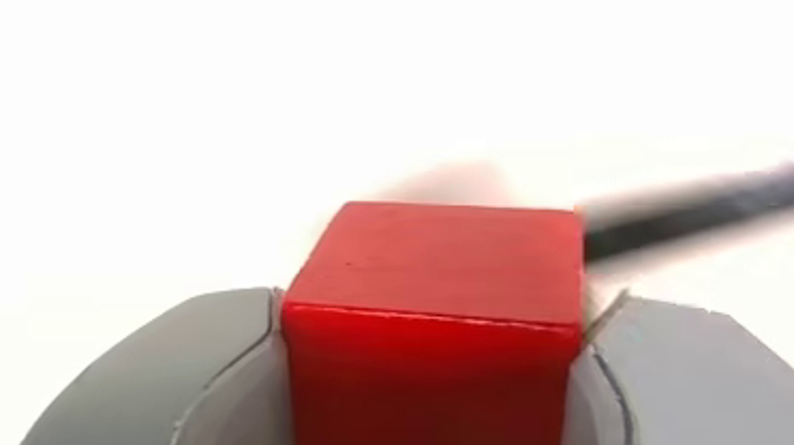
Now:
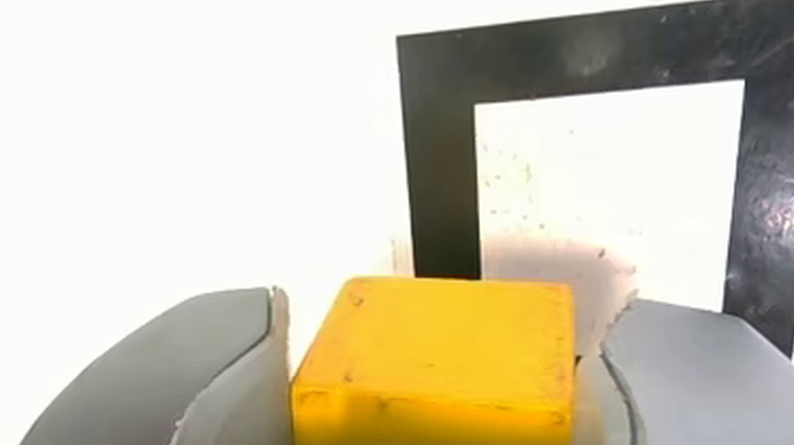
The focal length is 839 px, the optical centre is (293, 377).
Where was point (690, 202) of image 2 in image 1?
[781, 319]
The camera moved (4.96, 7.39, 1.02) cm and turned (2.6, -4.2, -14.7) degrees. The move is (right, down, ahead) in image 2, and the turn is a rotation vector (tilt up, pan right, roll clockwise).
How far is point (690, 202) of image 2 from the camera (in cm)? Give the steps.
Match in image 1: (781, 319)
Lens distortion: small
Without the rotation = (781, 319) rotated by (-2.6, 4.2, 14.7) degrees = (861, 495)
Disparity in y = 495 - 202 = 293 px
Pixels from centre = 495 - 377 = 118 px
Depth = (focal length * move down - pixels from centre * move ahead) / disparity = (839 * 7.39 - 118 * 1.02) / 293 = (6200.21 - 120.36) / 293 = 6079.85 / 293 = 20.8 cm
